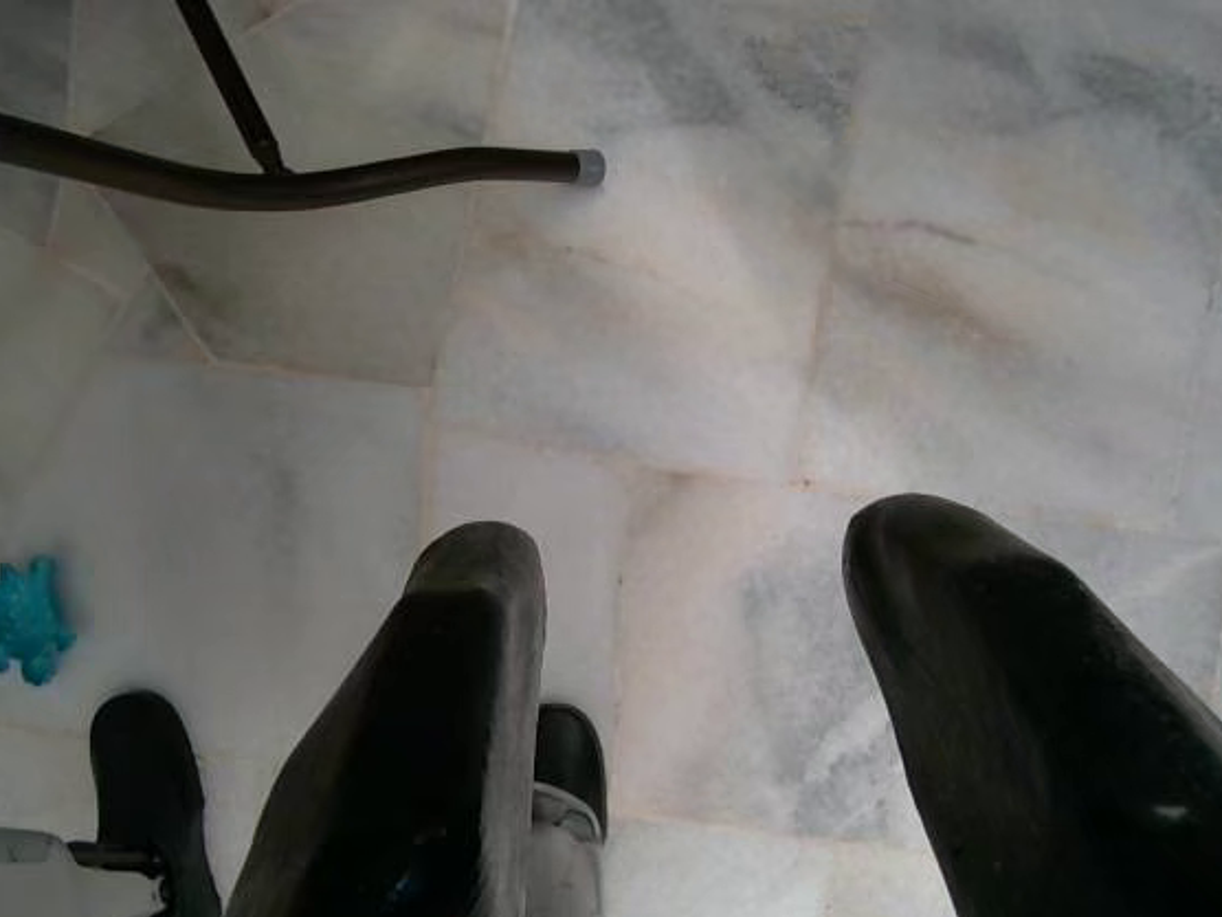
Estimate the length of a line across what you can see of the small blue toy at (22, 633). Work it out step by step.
Physical span ~ 9.1 cm
Edge pixels: (4, 563), (36, 684)
Apparent span = sqrt((36 - 4)**2 + (684 - 563)**2) = 125 px
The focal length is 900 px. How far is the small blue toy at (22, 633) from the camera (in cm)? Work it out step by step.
Distance = focal length * physical span / apparent span = 900 * 9.1 / 125 = 65.5 cm
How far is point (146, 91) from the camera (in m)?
0.683
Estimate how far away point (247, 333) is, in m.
0.666
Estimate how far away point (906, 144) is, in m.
0.674
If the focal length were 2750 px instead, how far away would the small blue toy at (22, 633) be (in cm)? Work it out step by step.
Distance = focal length * physical span / apparent span = 2750 * 9.1 / 125 = 200.2 cm
